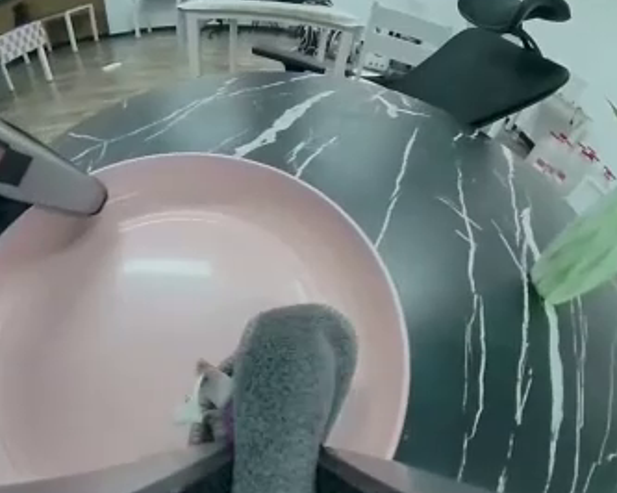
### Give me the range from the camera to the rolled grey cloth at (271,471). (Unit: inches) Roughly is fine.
Approximately 3 in.

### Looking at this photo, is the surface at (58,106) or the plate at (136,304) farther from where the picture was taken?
The surface at (58,106).

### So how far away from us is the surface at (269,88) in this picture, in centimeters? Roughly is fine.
Approximately 40 cm.

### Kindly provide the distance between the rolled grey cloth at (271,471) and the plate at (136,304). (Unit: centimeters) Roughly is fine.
Approximately 13 cm.

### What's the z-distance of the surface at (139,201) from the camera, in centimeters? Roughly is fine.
Approximately 19 cm.

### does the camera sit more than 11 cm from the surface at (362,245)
Yes.

